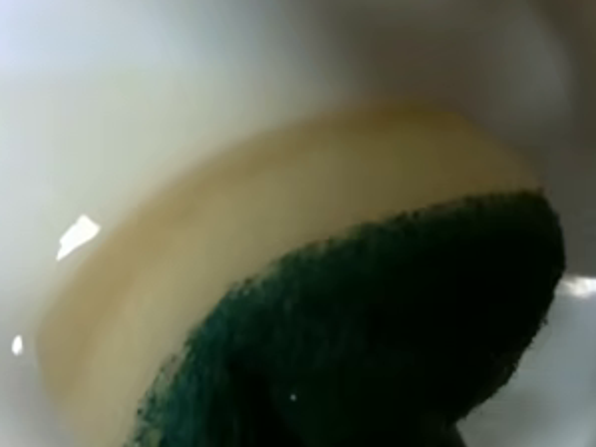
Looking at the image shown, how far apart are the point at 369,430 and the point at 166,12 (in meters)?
0.051

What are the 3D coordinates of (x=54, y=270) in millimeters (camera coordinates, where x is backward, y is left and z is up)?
(-78, 27, -5)

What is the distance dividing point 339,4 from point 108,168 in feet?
0.106

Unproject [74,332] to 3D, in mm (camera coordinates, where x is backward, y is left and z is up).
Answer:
(-80, 26, -13)

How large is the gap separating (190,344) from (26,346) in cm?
2.1

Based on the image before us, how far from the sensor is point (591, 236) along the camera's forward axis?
0.095 meters

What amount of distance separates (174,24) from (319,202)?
0.081 feet

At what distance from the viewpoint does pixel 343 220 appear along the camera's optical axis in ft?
0.237

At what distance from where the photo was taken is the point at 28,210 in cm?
7.6

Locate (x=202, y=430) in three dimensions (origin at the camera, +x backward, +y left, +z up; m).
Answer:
(-0.077, 0.011, -0.024)

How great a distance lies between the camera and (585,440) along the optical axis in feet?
0.341

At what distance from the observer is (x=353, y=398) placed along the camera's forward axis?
7.3 cm

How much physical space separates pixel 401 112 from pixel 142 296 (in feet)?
0.127

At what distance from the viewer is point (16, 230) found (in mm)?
76

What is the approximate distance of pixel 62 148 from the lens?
0.074 m

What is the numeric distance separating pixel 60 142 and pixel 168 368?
1.08 inches

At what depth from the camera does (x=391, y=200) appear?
7.5 centimetres

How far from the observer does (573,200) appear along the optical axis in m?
0.092
